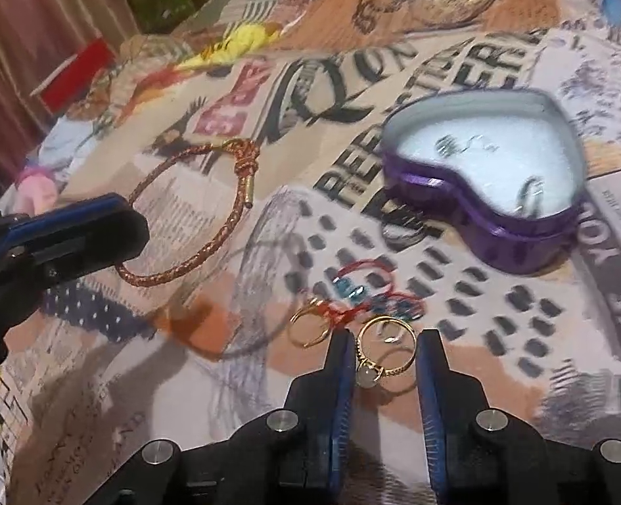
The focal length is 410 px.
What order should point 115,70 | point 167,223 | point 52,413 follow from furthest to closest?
point 115,70 → point 167,223 → point 52,413

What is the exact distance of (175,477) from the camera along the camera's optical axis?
0.07 m

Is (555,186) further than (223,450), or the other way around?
(555,186)

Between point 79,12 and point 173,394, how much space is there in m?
1.91

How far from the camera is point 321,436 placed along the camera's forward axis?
0.252 feet

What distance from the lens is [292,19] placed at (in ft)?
2.87

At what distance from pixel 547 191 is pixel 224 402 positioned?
155 millimetres

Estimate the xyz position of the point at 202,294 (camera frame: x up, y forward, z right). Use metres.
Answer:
(-0.019, 0.181, -0.050)

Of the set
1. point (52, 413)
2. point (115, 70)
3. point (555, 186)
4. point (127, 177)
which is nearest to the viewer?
point (555, 186)

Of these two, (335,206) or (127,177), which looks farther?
(127,177)

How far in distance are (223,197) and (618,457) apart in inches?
9.39

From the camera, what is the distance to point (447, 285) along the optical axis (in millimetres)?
160

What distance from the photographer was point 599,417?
10.5 centimetres

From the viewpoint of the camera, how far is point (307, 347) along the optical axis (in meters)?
0.15

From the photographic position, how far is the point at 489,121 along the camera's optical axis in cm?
19.2

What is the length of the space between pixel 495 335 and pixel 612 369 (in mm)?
50

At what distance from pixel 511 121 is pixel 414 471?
17.5cm

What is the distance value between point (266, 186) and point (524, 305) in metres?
0.16

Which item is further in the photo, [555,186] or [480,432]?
[555,186]

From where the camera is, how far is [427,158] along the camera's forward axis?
0.18m

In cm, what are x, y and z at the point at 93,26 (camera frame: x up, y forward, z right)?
(97.5, 142.5, -101.8)

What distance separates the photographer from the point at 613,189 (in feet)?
0.55

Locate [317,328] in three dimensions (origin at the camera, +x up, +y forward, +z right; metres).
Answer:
(-0.030, 0.160, 0.002)
